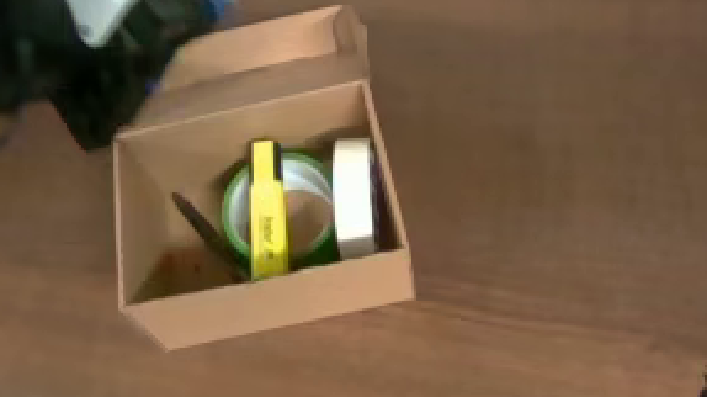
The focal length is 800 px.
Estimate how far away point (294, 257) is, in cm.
58.3
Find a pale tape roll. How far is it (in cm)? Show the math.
Pixel: (355, 149)
Opposite edges: (352, 139), (355, 257)
Size in pixels = sqrt((355 - 352)^2 + (257 - 139)^2) = 118 px
Real size ≈ 8.4 cm
Distance from the camera = focal length * real size / size in pixels = 800 * 8.4 / 118 = 56.9 cm
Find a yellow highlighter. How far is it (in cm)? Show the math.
Pixel: (267, 196)
Opposite edges: (262, 141), (271, 274)
Size in pixels = sqrt((271 - 262)^2 + (274 - 141)^2) = 133 px
Real size ≈ 9.9 cm
Distance from the camera = focal length * real size / size in pixels = 800 * 9.9 / 133 = 59.5 cm
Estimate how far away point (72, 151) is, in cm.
71.6
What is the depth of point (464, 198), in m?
0.629
